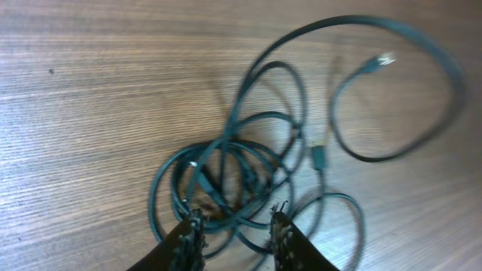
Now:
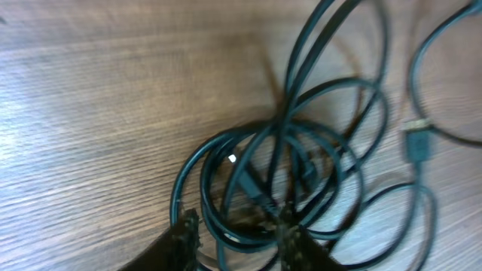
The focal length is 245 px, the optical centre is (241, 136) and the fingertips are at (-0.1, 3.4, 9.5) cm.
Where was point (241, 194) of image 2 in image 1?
[202, 194]
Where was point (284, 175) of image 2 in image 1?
[233, 182]
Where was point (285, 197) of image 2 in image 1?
[236, 199]
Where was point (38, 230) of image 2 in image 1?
[55, 209]
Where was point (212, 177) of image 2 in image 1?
[180, 179]
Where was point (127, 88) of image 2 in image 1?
[125, 116]
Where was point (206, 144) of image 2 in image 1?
[176, 155]
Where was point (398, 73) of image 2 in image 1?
[322, 111]
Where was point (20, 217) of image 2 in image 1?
[44, 198]
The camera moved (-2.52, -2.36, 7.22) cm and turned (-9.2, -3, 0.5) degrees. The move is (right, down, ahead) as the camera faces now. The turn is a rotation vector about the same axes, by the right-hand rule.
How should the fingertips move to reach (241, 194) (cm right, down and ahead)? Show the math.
Match in image 1: (202, 194)
Lens distortion: small
Without the rotation = (202, 194) rotated by (9.2, 3, -0.5) degrees = (216, 154)
Shift in y = 154 − 194 = -40 px
Pixels from centre = 154 − 136 = 18 px
Depth = (focal length × move down − pixels from centre × move ahead) / shift = (245 × (-2.36) − 18 × 7.22) / (-40) = (-578.2 − 129.96) / (-40) = -708.16 / (-40) = 17.7 cm
Right of the camera = (x − centre x) × depth / focal length = (241 − 241) × 17.7 / 245 = 0.0 cm
Down from the camera = (y − centre y) × depth / focal length = (194 − 136) × 17.7 / 245 = 4.2 cm
Offset = (right, down, depth) − fingertips = (0.0, 4.2, 17.7) − (-0.1, 3.4, 9.5) = (0.1, 0.8, 8.2) cm
Between the fingers? no
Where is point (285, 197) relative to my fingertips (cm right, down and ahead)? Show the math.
Match in image 1: (236, 199)
Lens distortion: small
Without the rotation = (236, 199) rotated by (9.2, 3, -0.5) degrees = (249, 158)
Shift in y = 158 − 197 = -39 px
Pixels from centre = 158 − 136 = 22 px
Depth = (focal length × move down − pixels from centre × move ahead) / shift = (245 × (-2.36) − 22 × 7.22) / (-39) = (-578.2 − 158.84) / (-39) = -737.04 / (-39) = 18.9 cm
Right of the camera = (x − centre x) × depth / focal length = (285 − 241) × 18.9 / 245 = 3.4 cm
Down from the camera = (y − centre y) × depth / focal length = (197 − 136) × 18.9 / 245 = 4.7 cm
Offset = (right, down, depth) − fingertips = (3.4, 4.7, 18.9) − (-0.1, 3.4, 9.5) = (3.5, 1.3, 9.4) cm
Between the fingers? no
